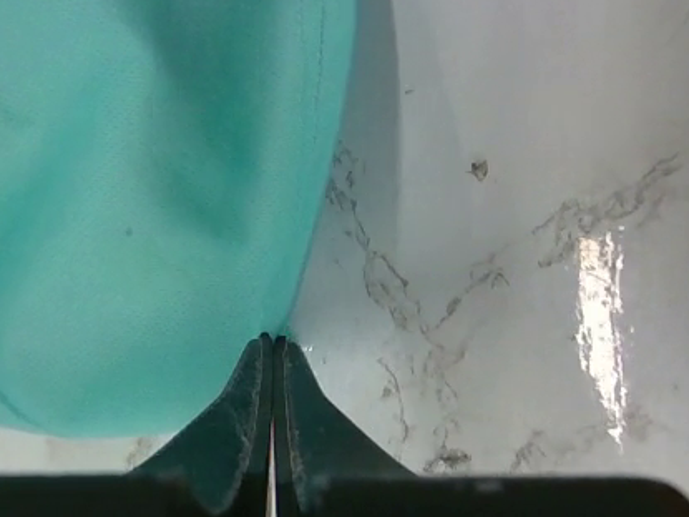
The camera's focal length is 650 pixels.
From where this photo was taken, how far away is the hem at 331,40?
A) 11.2 cm B) 7.1 cm C) 28.2 cm D) 17.8 cm
-> D)
How much further from the lens than pixel 80,203 is pixel 37,469?
A) 3.3 cm B) 1.7 cm
-> A)
camera to pixel 236,341 distance pls
A) 38.5 cm B) 5.2 cm C) 10.1 cm D) 19.8 cm
-> D)
What is the distance between the hem at 331,40 and pixel 236,341, measured point to point?
A) 9.2 cm B) 4.8 cm
-> A)
